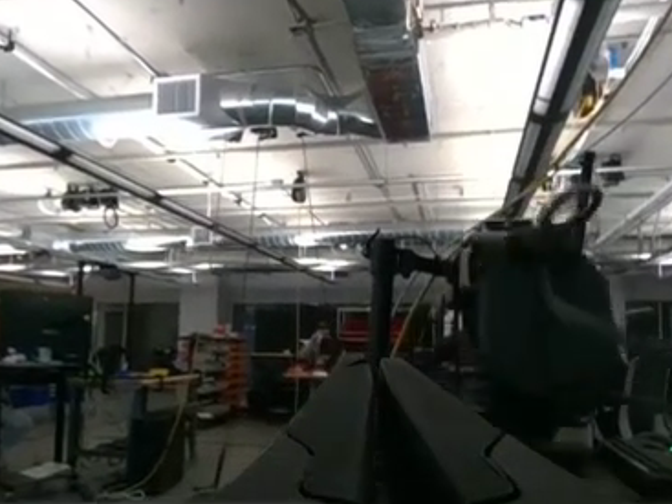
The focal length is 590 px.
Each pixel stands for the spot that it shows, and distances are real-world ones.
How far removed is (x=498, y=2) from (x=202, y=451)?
326.5 cm

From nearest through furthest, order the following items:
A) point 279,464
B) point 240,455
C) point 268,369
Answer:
point 279,464 → point 240,455 → point 268,369

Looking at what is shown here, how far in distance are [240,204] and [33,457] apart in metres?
2.526

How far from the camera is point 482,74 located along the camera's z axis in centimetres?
359.9

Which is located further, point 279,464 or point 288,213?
point 288,213

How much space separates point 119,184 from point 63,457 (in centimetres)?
206.6

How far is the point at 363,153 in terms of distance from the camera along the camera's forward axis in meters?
4.730

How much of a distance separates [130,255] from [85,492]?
225.9 centimetres

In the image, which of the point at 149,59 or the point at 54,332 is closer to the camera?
the point at 149,59

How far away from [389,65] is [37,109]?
2.210 metres

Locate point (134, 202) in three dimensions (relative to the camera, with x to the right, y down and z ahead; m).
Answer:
(-1.749, -0.426, 5.121)

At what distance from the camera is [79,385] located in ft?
13.485

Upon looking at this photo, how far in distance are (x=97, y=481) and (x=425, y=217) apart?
3380 mm

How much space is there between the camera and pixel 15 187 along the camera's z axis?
4949 millimetres

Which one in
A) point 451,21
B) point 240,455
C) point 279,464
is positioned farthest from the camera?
point 240,455

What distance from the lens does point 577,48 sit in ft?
8.614

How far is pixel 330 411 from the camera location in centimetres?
8.0

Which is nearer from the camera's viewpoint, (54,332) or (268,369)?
(54,332)

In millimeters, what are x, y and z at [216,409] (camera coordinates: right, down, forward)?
(-982, 1299, 4809)

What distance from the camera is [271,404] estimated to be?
483.6 centimetres

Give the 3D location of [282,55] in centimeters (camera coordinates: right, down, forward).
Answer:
(-31.9, -116.5, 357.9)

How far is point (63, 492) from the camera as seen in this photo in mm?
3332

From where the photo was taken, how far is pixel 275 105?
3.485 m
